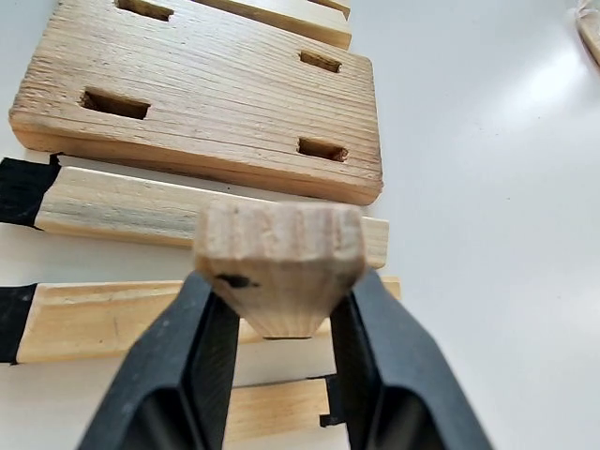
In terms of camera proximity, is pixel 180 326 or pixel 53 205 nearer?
pixel 180 326

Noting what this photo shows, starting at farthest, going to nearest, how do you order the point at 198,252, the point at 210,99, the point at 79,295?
the point at 210,99
the point at 79,295
the point at 198,252

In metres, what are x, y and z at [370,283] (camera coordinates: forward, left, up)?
(0.074, -0.020, -0.011)

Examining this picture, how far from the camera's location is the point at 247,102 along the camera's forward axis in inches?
6.73

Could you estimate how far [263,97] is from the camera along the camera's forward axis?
0.576ft

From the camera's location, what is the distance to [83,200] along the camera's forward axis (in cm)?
13.2

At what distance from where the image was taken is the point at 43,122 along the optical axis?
0.14 m

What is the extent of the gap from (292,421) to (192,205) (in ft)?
0.37

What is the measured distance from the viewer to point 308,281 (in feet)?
0.20

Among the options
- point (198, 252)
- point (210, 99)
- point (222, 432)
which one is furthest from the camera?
point (210, 99)

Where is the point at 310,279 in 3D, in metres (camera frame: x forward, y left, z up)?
(0.061, -0.003, -0.008)

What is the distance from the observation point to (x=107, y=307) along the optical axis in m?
0.12

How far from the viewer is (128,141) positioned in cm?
14.5

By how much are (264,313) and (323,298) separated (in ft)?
0.07

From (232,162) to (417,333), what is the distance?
5.11 inches

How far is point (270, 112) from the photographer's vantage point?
0.17 metres

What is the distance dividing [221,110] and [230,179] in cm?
4.0

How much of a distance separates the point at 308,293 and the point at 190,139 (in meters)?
0.13

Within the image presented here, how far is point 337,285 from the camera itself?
0.06 meters

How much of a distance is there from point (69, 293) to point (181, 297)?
0.275 ft

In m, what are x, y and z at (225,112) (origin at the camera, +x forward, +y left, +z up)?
(0.164, 0.040, 0.075)

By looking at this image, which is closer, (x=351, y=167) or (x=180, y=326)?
(x=180, y=326)

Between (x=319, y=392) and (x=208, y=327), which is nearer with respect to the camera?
(x=208, y=327)
